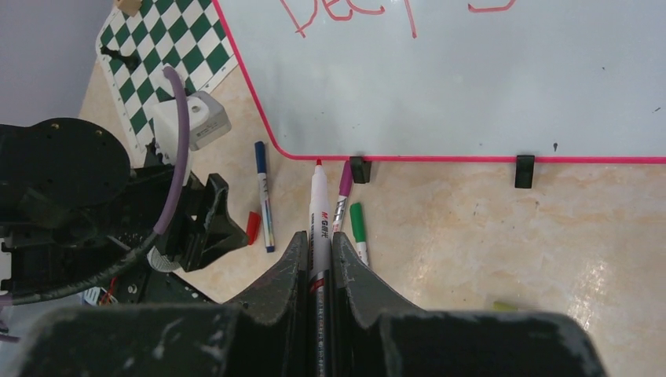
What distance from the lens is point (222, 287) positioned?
1.463ft

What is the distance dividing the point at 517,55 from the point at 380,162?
0.543 ft

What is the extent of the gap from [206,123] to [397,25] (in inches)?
6.51

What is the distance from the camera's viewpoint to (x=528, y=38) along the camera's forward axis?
0.747 ft

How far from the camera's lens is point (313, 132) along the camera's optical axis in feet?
1.17

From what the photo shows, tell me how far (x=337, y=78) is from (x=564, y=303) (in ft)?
0.89

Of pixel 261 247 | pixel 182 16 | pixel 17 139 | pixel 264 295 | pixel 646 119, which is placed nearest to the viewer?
pixel 264 295

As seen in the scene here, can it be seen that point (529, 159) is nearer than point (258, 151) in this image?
Yes

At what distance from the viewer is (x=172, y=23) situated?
1.826ft

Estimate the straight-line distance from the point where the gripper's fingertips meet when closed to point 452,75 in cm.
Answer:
18.6

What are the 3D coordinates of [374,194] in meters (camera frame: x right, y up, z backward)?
(0.044, -0.004, -0.367)

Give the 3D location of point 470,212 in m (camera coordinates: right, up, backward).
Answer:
(0.130, -0.020, -0.321)

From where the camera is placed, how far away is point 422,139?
1.021 feet

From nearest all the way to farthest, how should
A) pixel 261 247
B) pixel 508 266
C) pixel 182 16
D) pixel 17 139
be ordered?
pixel 17 139
pixel 508 266
pixel 261 247
pixel 182 16

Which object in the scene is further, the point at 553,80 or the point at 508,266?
the point at 508,266

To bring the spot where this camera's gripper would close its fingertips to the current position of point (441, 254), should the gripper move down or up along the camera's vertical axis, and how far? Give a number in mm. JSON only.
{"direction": "down", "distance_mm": 41}

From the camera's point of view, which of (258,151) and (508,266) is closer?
(508,266)

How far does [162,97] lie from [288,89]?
0.32 metres

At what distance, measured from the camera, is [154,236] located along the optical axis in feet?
0.77

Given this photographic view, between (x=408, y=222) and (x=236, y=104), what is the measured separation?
0.29 metres

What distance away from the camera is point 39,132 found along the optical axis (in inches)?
8.12

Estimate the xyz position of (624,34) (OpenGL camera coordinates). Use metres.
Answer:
(0.181, 0.097, -0.208)

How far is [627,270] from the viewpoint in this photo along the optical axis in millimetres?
264

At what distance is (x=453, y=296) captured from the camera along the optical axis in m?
0.32

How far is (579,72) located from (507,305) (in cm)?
19.4

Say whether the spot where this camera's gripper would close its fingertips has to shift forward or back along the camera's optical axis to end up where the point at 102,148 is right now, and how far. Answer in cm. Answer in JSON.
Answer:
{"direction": "forward", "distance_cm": 7.4}

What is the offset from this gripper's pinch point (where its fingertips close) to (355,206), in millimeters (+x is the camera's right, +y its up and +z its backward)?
(27, 3, -215)
